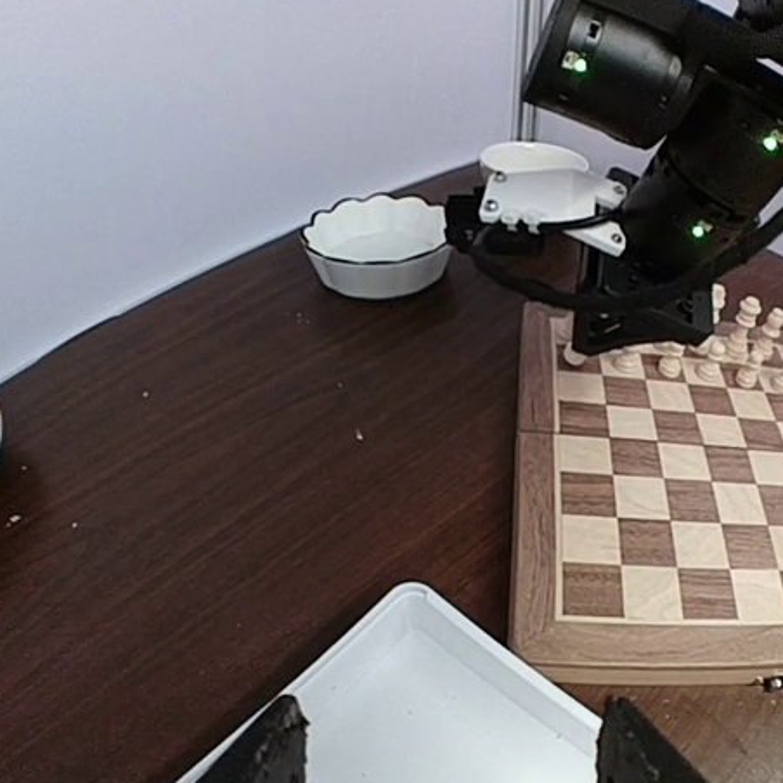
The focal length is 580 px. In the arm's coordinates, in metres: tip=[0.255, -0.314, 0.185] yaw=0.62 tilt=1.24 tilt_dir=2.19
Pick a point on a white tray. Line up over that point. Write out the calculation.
White tray: pixel (433, 728)
Spot straight below the gripper: below the picture
Gap right in the picture ≈ -0.007 m
Gap up in the picture ≈ 0.050 m
Picture right, in the arm's axes = (cos(yaw), sin(yaw)) = (cos(0.62), sin(0.62)) = (0.814, 0.581)
Picture up, in the arm's axes = (-sin(yaw), cos(yaw)) = (-0.581, 0.814)
Move = gap right × picture right + gap up × picture up = -0.007 × (0.814, 0.581) + 0.050 × (-0.581, 0.814) = (-0.035, 0.037) m
Goal = tip + move = (0.255, -0.314) + (-0.035, 0.037) = (0.220, -0.277) m
Distance to move = √((-0.035)² + 0.037²) = 0.051 m
Already lined up (within 0.02 m)? 0.051 ≥ 0.02, so no
